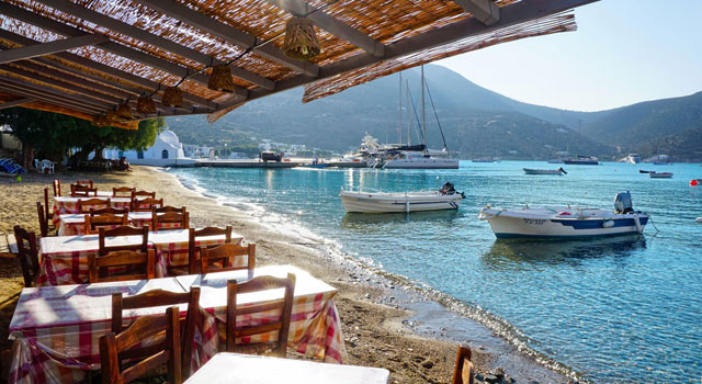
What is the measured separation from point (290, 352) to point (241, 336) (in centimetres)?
173

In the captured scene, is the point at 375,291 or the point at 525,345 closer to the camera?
the point at 525,345

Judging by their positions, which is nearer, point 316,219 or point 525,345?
point 525,345

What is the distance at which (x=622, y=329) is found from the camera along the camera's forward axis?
296 inches

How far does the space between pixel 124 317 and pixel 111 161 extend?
43537mm

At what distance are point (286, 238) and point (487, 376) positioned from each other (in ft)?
31.7

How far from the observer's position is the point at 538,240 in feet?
53.4

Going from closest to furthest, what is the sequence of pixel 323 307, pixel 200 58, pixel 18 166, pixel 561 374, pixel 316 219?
pixel 323 307
pixel 200 58
pixel 561 374
pixel 316 219
pixel 18 166

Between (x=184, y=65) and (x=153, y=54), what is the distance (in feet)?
1.29

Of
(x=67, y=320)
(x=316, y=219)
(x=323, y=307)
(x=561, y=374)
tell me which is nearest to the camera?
(x=67, y=320)

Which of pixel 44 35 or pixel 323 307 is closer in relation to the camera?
pixel 323 307

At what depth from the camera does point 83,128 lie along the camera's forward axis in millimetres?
28578

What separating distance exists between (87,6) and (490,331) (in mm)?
7091

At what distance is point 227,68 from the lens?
180 inches

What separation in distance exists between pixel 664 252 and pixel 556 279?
763 centimetres

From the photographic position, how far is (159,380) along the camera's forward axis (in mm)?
3521

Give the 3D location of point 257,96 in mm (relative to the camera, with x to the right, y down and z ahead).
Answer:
(-1386, -1419, 5926)

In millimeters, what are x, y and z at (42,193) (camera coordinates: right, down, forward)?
(-12264, 65, 15922)

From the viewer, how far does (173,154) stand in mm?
72062

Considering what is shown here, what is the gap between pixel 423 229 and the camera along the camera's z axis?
17.9 m

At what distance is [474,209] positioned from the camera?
2631cm

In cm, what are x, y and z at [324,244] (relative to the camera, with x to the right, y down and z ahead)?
(-93, 180, 1387)

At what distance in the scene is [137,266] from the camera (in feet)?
14.0
